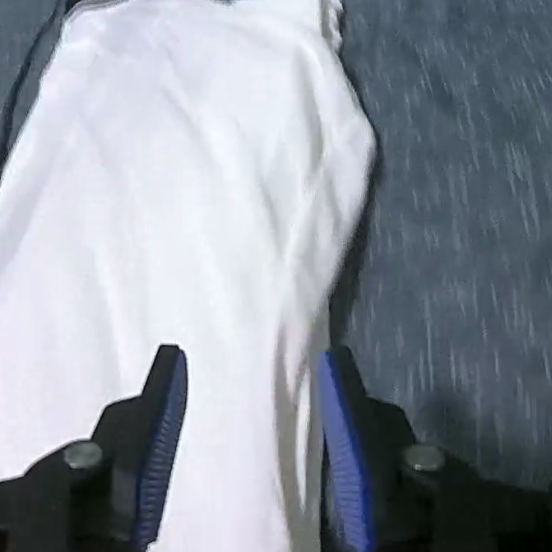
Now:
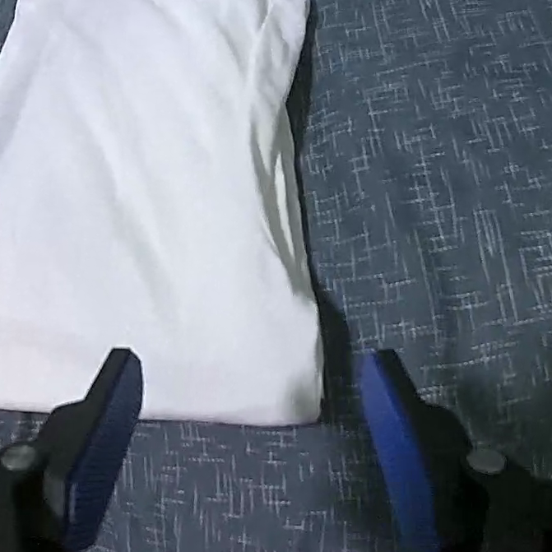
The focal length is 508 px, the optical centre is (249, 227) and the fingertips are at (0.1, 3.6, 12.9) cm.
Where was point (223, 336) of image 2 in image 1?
out of view
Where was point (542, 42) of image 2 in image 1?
out of view
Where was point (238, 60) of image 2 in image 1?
[277, 225]
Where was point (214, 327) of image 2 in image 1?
out of view
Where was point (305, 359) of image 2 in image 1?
out of view
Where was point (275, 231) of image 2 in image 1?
[286, 476]
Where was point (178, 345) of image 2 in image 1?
out of view
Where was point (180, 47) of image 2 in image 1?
[210, 186]
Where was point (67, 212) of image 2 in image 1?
[62, 371]
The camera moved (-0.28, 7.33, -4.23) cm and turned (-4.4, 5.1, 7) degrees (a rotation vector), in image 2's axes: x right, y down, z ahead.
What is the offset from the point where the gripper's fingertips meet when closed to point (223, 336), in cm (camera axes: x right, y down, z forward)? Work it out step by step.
In image 1: out of view, so can't triangulate
Depth ≈ 20.7 cm
Right of the camera = (x - centre x) * depth / focal length = (223 - 249) * 20.7 / 508 = -1.1 cm
Down from the camera = (y - centre y) * depth / focal length = (336 - 227) * 20.7 / 508 = 4.4 cm
Offset = (right, down, depth) - fingertips = (-1.1, 4.4, 20.7) - (0.1, 3.6, 12.9) = (-1.2, 0.8, 7.8) cm
Would the fingertips close on that exact spot? no
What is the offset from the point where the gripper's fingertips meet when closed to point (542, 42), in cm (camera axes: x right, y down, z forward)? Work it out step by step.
In image 1: out of view, so can't triangulate
Depth ≈ 22.3 cm
Right of the camera ≈ 15.5 cm
Down from the camera ≈ -9.8 cm
Offset = (right, down, depth) - fingertips = (15.5, -9.8, 22.3) - (0.1, 3.6, 12.9) = (15.4, -13.4, 9.4) cm
Would the fingertips close on that exact spot? no
